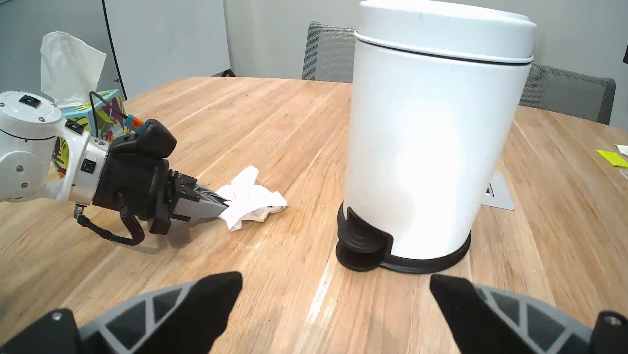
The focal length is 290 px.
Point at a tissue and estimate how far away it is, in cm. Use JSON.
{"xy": [251, 202], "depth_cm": 39.6}
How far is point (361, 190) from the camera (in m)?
0.319
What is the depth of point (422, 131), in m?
0.245
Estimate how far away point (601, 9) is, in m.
1.734
